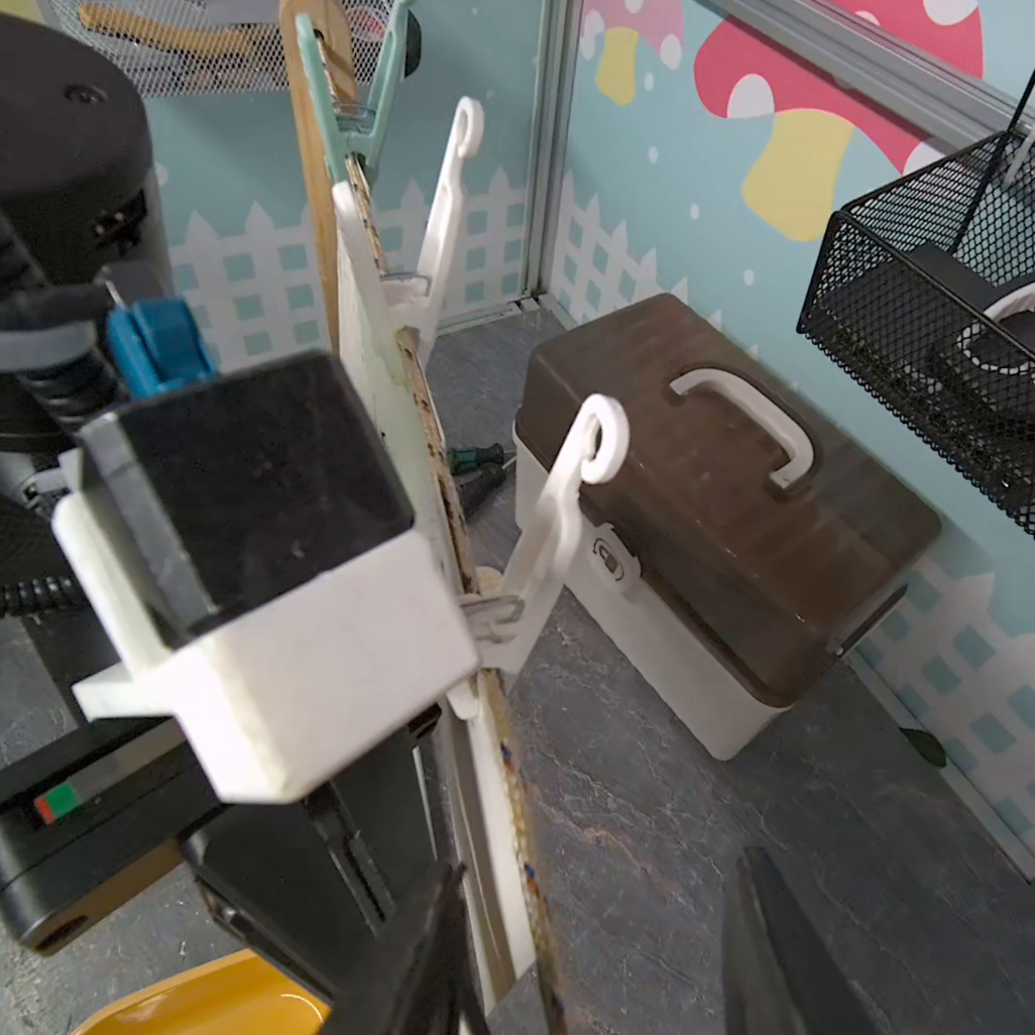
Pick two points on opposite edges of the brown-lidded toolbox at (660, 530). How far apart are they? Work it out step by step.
True span ≈ 25.2 cm
Opposite edges: (585, 606), (796, 395)
Apparent span = √((796 − 585)² + (606 − 395)²) = 298 px
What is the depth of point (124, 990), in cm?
44.4
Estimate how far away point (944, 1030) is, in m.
0.505
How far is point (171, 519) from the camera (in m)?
0.077
